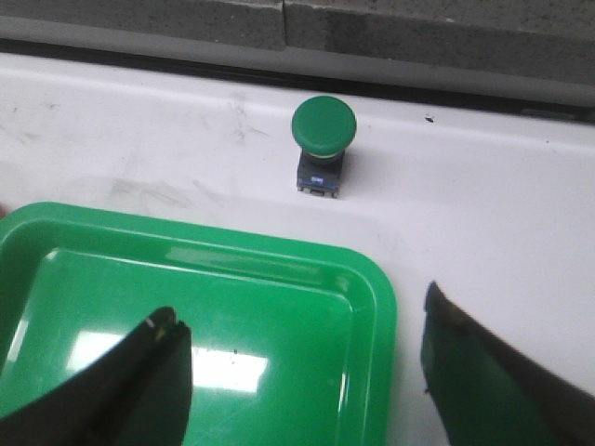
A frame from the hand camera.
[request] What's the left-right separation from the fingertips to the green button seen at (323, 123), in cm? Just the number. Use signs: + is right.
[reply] 1.2
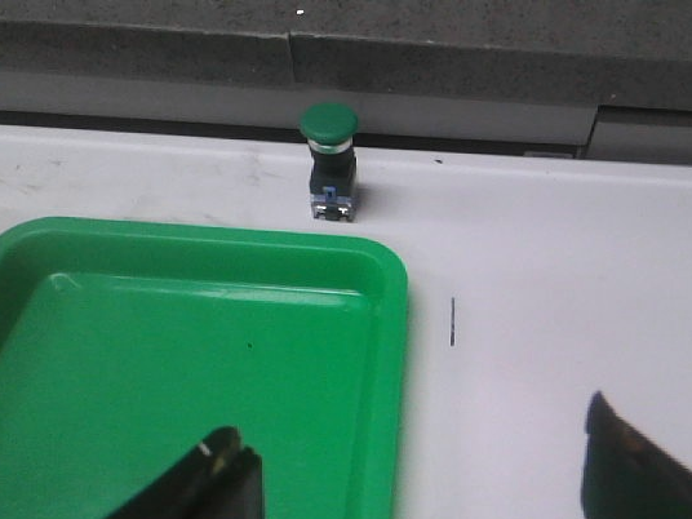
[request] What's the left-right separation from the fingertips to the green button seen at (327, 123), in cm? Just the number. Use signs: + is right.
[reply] -5.6
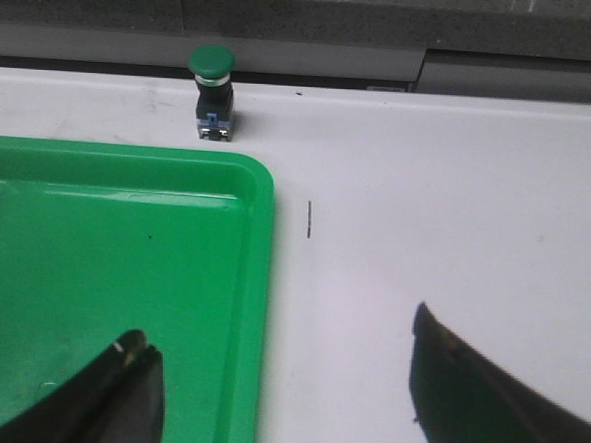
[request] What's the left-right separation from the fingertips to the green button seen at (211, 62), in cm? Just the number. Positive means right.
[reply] -5.5
